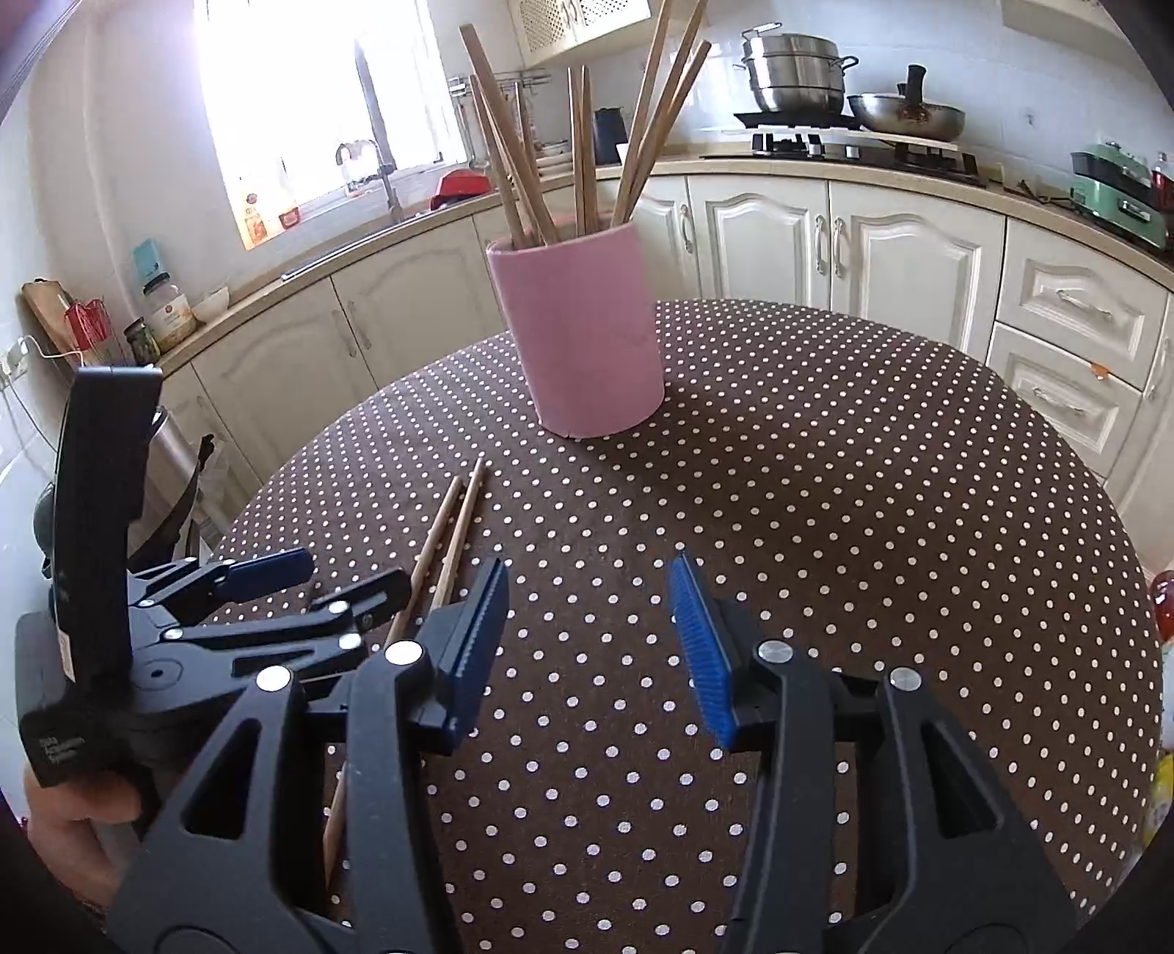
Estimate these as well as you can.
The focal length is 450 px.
the pink cylindrical holder camera depth (centimetres): 20
breadth of the pink cylindrical holder (centimetres): 7
